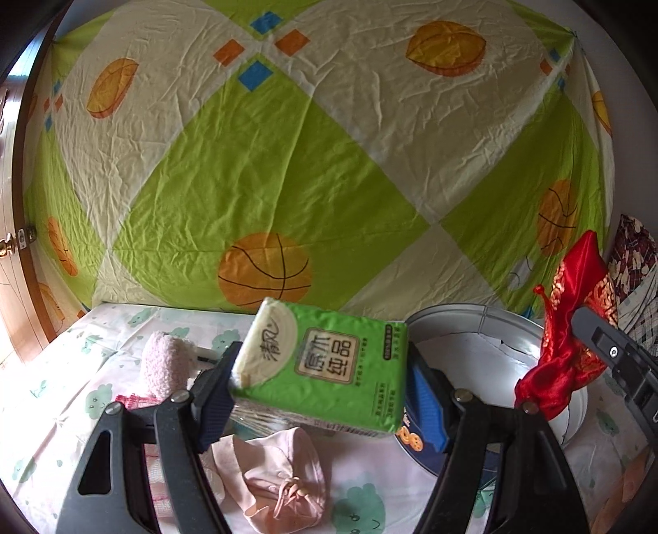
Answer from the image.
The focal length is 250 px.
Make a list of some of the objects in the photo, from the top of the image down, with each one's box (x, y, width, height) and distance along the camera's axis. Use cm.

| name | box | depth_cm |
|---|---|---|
| round metal tin | [396, 304, 191, 170] | 32.2 |
| pink fuzzy towel | [140, 331, 56, 70] | 20.3 |

